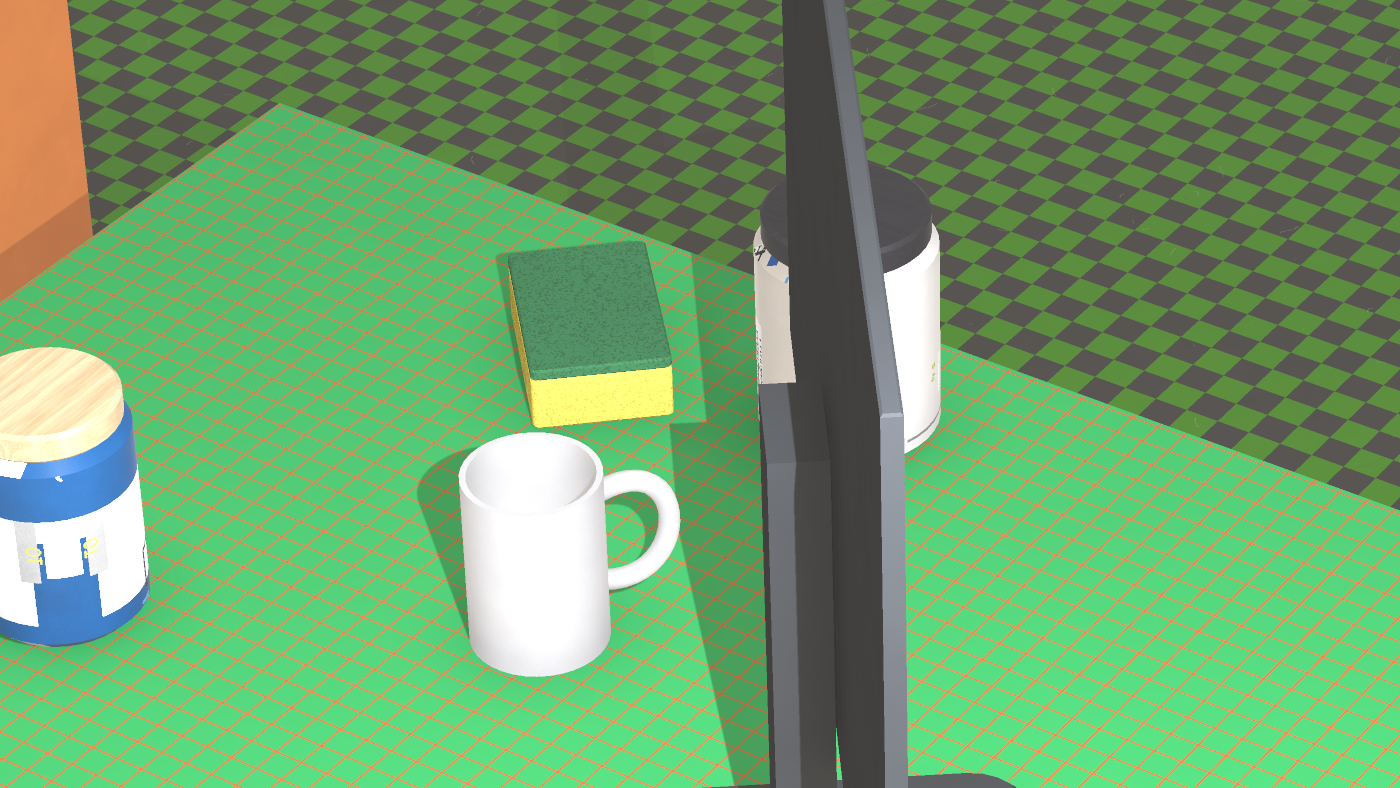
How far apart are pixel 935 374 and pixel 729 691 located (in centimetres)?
22.1

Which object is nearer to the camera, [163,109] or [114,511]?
[114,511]

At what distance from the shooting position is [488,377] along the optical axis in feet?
8.969

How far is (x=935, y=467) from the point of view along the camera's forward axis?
8.728ft

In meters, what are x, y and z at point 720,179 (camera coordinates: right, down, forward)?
(0.016, -0.164, 4.254)

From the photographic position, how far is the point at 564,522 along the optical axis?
2491 mm

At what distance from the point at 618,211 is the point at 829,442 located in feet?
6.607

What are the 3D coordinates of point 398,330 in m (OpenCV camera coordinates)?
(-0.150, -0.032, 2.770)

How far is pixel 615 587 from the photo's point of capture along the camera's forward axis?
8.387 feet

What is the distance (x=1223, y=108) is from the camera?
431.6cm

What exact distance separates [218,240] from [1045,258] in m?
1.403

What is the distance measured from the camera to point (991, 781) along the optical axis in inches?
96.39

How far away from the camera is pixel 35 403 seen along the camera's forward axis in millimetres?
2517

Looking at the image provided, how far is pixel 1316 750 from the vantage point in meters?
2.475

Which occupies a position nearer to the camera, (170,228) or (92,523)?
(92,523)

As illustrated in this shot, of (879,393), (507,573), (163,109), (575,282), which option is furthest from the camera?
(163,109)

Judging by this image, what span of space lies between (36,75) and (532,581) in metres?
0.649

